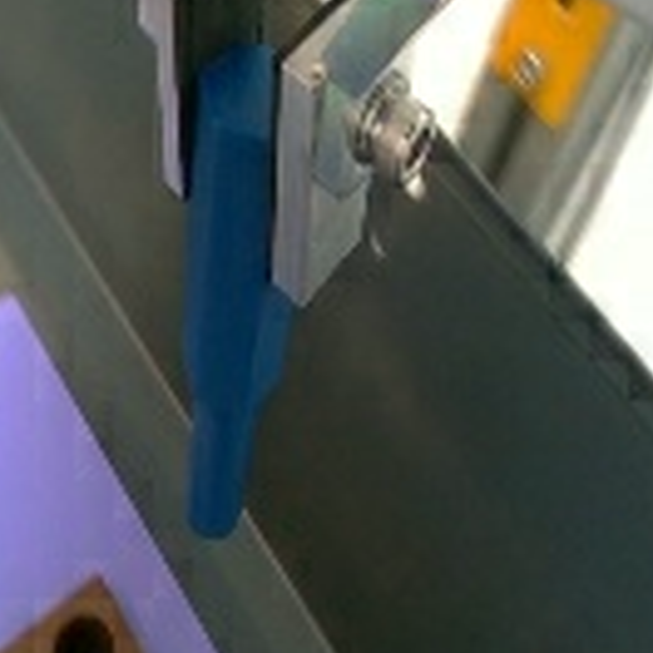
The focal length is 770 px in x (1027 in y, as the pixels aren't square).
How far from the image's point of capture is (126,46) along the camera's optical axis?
1.100ft

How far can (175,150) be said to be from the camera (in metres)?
0.146

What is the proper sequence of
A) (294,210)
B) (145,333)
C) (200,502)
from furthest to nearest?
(145,333)
(200,502)
(294,210)

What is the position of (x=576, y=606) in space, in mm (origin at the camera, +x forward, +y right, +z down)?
(252, 77, 66)

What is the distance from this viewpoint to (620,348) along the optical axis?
233 mm

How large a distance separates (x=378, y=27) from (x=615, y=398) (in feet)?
0.485

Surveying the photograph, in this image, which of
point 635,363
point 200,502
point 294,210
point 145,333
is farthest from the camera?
point 145,333

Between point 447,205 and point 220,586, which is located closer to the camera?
point 447,205

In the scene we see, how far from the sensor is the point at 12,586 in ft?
0.776

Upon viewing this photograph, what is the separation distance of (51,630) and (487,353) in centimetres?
15.3

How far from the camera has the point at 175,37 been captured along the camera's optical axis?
131mm

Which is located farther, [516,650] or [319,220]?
[516,650]

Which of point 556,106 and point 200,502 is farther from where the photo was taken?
point 556,106

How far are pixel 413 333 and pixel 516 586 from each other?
0.235ft

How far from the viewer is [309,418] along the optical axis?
309 millimetres

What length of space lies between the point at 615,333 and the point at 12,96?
12.28 inches

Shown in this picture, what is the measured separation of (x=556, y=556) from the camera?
254 mm

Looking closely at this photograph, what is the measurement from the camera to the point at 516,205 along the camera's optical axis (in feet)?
0.988

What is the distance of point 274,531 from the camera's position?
0.327 metres

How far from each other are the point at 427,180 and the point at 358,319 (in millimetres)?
47

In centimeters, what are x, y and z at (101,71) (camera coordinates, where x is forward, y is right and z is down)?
(34.9, -10.4, -8.9)

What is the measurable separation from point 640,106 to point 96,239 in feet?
0.783

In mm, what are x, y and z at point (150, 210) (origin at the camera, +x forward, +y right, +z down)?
(345, -80, -40)
